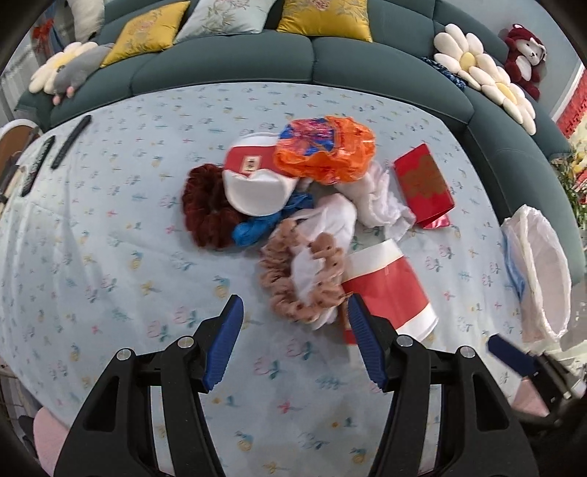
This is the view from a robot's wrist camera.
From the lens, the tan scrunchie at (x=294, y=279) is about 15.7 centimetres away.
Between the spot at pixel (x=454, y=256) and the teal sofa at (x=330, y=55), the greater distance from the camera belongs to the teal sofa at (x=330, y=55).
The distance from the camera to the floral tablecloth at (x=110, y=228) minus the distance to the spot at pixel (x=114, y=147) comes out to -5.8 centimetres.
